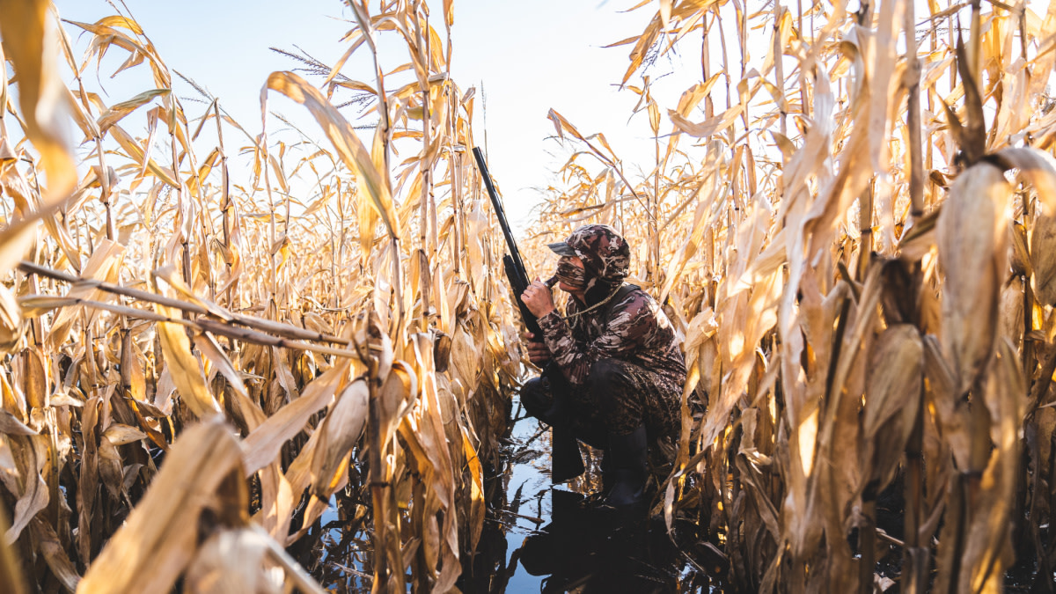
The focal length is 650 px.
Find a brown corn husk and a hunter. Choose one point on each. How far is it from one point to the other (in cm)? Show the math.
Brown corn husk: at (972, 268), depth: about 85.8 cm
Hunter: at (605, 367), depth: about 210.1 cm
Gap in the image plane: about 42.9 cm
Depth gap = 210.1 - 85.8 = 124.3 cm
Straight-line distance = sqrt(gap in the image plane^2 + depth gap^2) = sqrt(42.9^2 + 124.3^2) = 131.5 cm
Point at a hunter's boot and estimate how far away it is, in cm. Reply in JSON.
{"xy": [627, 469], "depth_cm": 209.8}
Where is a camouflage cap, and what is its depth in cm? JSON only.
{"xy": [598, 253], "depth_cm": 221.1}
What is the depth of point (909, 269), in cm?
95.5
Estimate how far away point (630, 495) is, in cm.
200.8
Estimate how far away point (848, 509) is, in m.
1.016
